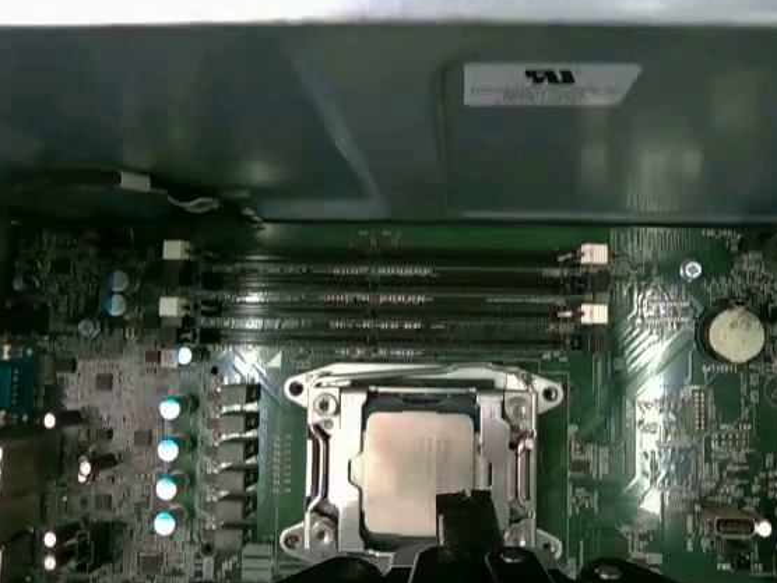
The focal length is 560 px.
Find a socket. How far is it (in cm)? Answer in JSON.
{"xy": [418, 466], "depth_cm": 19.6}
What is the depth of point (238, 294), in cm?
20.8
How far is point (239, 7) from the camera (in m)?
0.085
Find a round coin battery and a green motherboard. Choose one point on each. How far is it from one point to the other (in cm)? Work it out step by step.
Round coin battery: pixel (730, 332), depth ≈ 19.8 cm
Green motherboard: pixel (660, 379), depth ≈ 20.3 cm
Gap in the image plane ≈ 2.9 cm
Depth gap = 20.3 - 19.8 = 0.5 cm
Total distance = sqrt(gap in the image plane^2 + depth gap^2) = sqrt(2.9^2 + 0.5^2) = 2.9 cm
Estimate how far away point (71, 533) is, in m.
0.202
